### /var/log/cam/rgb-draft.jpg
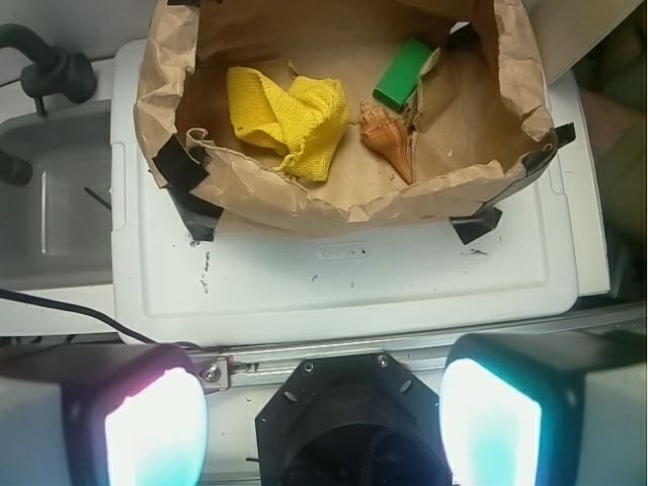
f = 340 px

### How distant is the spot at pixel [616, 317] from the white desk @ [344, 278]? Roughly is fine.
Straight line: 10in.

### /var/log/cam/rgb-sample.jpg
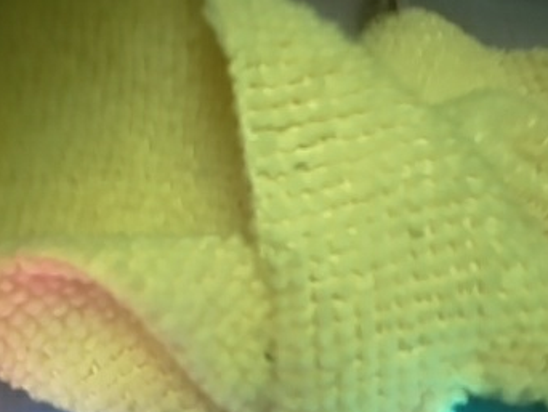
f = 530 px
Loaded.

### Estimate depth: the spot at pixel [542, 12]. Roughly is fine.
Around 4in.

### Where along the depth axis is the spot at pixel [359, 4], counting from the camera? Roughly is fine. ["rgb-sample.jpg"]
Close to 4in.

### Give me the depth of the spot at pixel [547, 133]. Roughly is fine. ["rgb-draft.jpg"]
Approximately 7in.

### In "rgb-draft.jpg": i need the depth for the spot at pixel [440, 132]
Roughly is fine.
It's roughly 11in from the lens.

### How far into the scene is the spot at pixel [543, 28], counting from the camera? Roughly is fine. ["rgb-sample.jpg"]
4in.

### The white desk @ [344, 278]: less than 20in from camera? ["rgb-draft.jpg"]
Yep

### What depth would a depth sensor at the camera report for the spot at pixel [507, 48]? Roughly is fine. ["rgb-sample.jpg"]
Roughly 4in from the viewpoint.

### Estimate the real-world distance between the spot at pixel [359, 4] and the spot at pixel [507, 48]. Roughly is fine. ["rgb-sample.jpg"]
That's roughly 1in.

